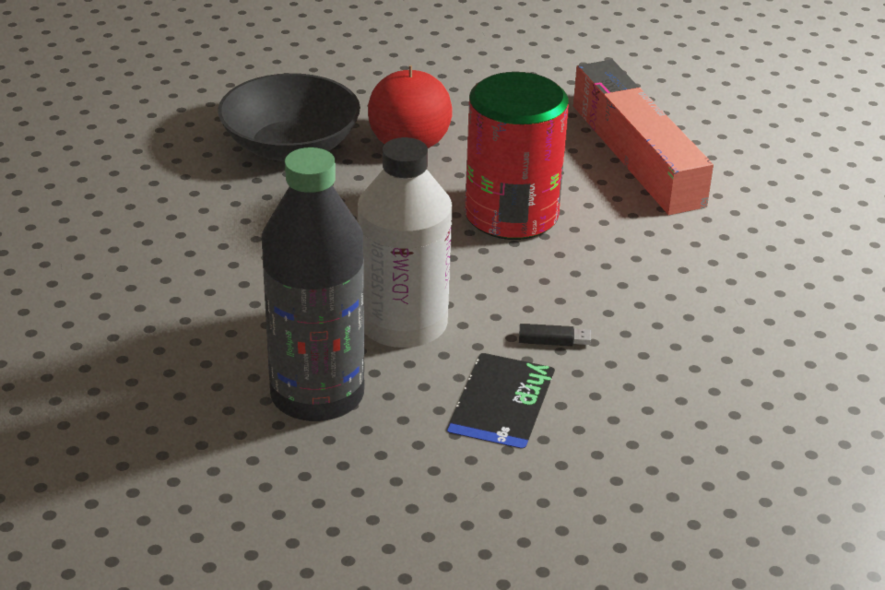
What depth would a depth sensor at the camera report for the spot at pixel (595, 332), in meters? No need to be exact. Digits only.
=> 1.11
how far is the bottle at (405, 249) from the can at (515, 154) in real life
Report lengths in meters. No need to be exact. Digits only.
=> 0.15
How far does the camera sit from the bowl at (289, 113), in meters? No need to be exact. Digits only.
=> 1.32
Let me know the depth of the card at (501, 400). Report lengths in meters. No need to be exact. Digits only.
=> 1.05
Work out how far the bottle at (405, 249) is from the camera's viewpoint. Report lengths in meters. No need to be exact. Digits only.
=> 1.04
